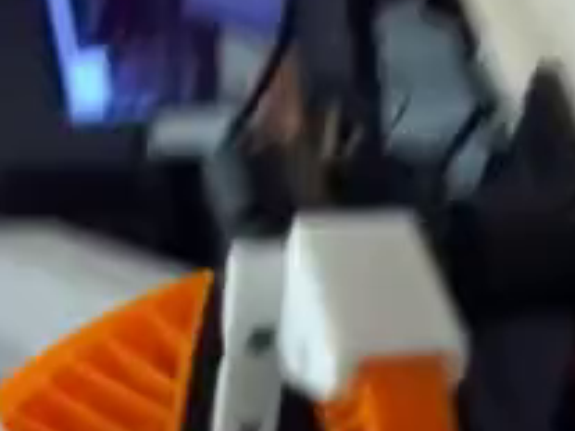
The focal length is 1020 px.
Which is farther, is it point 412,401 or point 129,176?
point 129,176

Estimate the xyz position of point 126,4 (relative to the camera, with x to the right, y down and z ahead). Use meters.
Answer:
(-0.332, -0.444, 2.235)

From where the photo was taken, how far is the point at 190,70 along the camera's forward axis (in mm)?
2379

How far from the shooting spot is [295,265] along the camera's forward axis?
25.7cm

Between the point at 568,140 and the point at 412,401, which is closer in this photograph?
the point at 412,401

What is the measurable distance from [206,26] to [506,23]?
5.687 ft

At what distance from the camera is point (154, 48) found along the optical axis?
2328mm

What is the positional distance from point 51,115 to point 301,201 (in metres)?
3.02

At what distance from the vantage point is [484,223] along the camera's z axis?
45.0 centimetres

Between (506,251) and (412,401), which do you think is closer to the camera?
(412,401)

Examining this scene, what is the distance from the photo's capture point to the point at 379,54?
3.000ft

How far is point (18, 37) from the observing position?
354.6 cm

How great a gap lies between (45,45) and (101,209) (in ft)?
6.68

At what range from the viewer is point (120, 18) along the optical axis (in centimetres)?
226.0

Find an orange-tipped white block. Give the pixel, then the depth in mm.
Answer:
(356, 307), 236 mm

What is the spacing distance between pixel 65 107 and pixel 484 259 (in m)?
2.11

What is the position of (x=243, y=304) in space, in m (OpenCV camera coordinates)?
(-0.012, 0.025, 0.282)

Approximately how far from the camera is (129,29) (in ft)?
7.50
